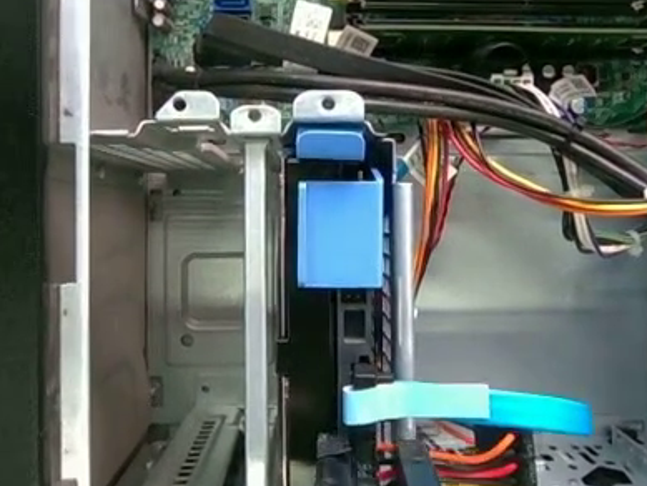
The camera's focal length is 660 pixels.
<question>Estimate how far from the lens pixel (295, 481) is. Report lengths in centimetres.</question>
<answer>16.7 cm</answer>
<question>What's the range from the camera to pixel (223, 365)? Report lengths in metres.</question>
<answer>0.317 m</answer>
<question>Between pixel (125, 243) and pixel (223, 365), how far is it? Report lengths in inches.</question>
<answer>3.1 in</answer>
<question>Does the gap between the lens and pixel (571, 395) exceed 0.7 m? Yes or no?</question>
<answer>no</answer>
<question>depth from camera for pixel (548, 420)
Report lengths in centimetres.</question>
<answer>16.5 cm</answer>
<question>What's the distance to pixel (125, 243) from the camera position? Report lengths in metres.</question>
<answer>0.274 m</answer>
